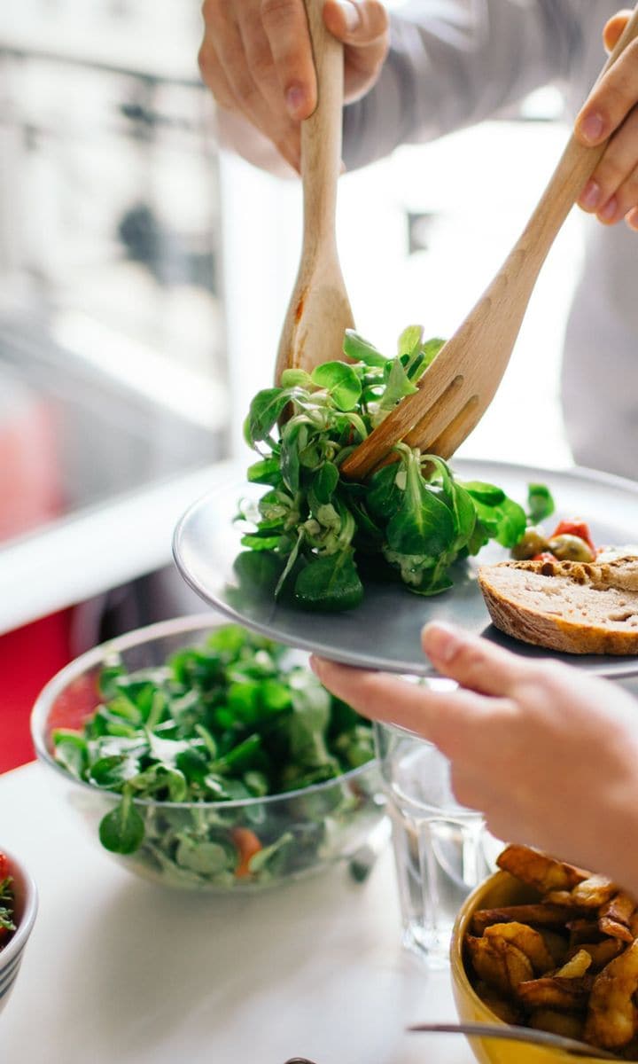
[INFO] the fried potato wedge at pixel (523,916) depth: 30.8 in
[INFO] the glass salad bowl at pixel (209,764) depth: 37.0 in
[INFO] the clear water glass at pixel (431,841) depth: 34.8 in
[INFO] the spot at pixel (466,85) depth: 47.8 in
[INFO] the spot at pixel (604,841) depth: 25.5 in
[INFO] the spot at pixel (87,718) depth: 39.9 in
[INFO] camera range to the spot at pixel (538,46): 47.8 in
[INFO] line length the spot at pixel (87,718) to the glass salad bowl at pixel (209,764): 4.4 in
